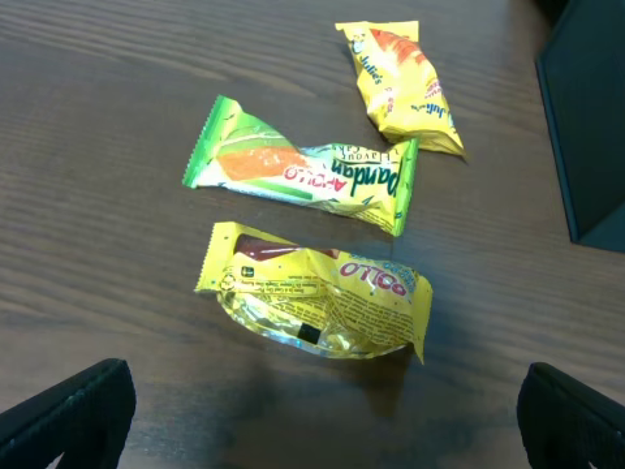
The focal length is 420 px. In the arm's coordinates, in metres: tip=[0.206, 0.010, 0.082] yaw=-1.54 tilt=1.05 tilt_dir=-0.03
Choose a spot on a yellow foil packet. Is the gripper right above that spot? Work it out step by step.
Yellow foil packet: at (333, 301)
Going straight down, the gripper lands at: (295, 444)
Gap right in the picture ≈ 0.013 m
Gap up in the picture ≈ 0.054 m
Picture right, in the arm's axes = (cos(yaw), sin(yaw)) = (cos(-1.54), sin(-1.54)) = (0.031, -1.000)
Picture up, in the arm's axes = (-sin(yaw), cos(yaw)) = (1.000, 0.031)
Move = gap right × picture right + gap up × picture up = 0.013 × (0.031, -1.000) + 0.054 × (1.000, 0.031) = (0.054, -0.011) m
Target = tip + move = (0.206, 0.010) + (0.054, -0.011) = (0.260, -0.001) m
Length of the move = √(0.054² + (-0.011)²) = 0.055 m
Lined up (within 0.02 m)? 0.055 ≥ 0.02, so no
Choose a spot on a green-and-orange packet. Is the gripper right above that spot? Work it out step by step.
Green-and-orange packet: at (348, 180)
Going straight down, the gripper lands at: (295, 444)
Gap right in the picture ≈ 0.021 m
Gap up in the picture ≈ 0.123 m
Picture right, in the arm's axes = (cos(yaw), sin(yaw)) = (cos(-1.54), sin(-1.54)) = (0.031, -1.000)
Picture up, in the arm's axes = (-sin(yaw), cos(yaw)) = (1.000, 0.031)
Move = gap right × picture right + gap up × picture up = 0.021 × (0.031, -1.000) + 0.123 × (1.000, 0.031) = (0.124, -0.017) m
Target = tip + move = (0.206, 0.010) + (0.124, -0.017) = (0.330, -0.007) m
Length of the move = √(0.124² + (-0.017)²) = 0.125 m
Lined up (within 0.02 m)? 0.125 ≥ 0.02, so no
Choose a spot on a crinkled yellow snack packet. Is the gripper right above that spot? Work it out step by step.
Crinkled yellow snack packet: at (400, 86)
Going straight down, the gripper lands at: (295, 444)
Gap right in the picture ≈ 0.055 m
Gap up in the picture ≈ 0.198 m
Picture right, in the arm's axes = (cos(yaw), sin(yaw)) = (cos(-1.54), sin(-1.54)) = (0.031, -1.000)
Picture up, in the arm's axes = (-sin(yaw), cos(yaw)) = (1.000, 0.031)
Move = gap right × picture right + gap up × picture up = 0.055 × (0.031, -1.000) + 0.198 × (1.000, 0.031) = (0.200, -0.049) m
Target = tip + move = (0.206, 0.010) + (0.200, -0.049) = (0.406, -0.039) m
Length of the move = √(0.200² + (-0.049)²) = 0.206 m
Lined up (within 0.02 m)? 0.206 ≥ 0.02, so no
